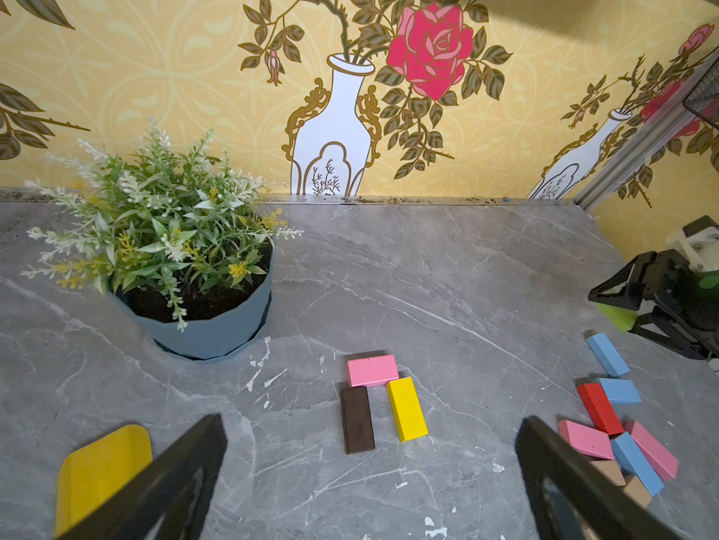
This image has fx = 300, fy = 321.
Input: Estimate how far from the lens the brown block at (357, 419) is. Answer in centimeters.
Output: 33.1 centimeters
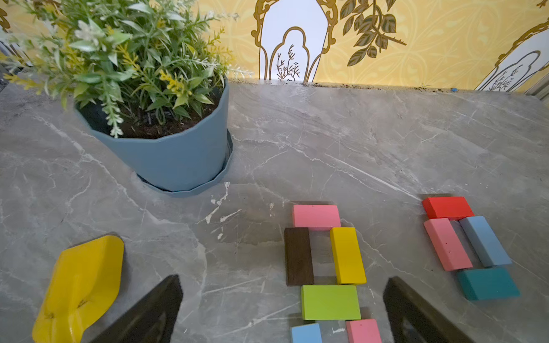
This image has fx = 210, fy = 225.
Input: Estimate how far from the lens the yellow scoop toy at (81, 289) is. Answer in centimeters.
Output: 20.0 centimeters
